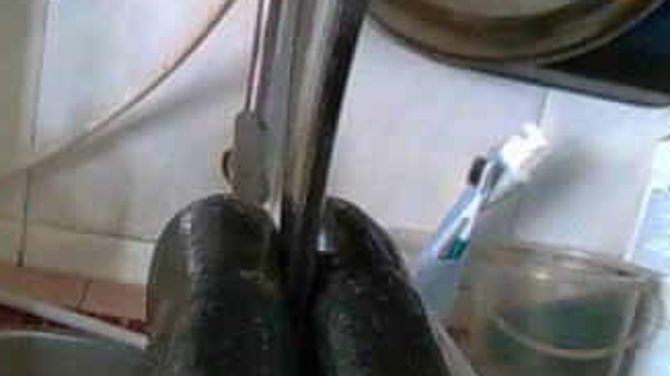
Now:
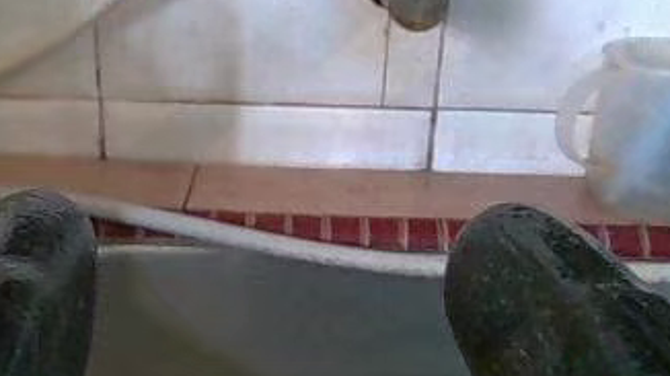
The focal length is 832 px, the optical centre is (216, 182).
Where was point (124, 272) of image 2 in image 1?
[29, 350]
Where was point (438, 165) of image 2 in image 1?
hidden
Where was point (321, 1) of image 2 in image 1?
[192, 175]
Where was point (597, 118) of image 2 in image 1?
hidden
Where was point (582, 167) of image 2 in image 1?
hidden
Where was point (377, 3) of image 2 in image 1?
[228, 182]
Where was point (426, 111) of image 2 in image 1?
hidden
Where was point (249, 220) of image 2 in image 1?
[124, 323]
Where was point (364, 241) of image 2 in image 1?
hidden
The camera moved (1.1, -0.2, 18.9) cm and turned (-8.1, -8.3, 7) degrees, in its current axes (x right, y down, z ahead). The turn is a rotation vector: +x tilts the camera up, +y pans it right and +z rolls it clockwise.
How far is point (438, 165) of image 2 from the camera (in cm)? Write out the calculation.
Same point in image 1: hidden, so can't triangulate
Depth by eye ≈ 47.8 cm
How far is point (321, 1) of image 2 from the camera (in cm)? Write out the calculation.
Same point in image 1: (192, 175)
Lens distortion: small
With the camera's turn undone = (192, 175) rotated by (8.1, 8.3, -7) degrees = (305, 52)
Disparity in y = 52 - 1 = 51 px
Pixels from centre = 52 - 182 = -130 px
Depth = (focal length * move down - pixels from centre * move ahead) / disparity = (832 * (-0.2) - (-130) * 18.9) / 51 = (-166.4 - (-2457)) / 51 = 2290.6 / 51 = 44.9 cm
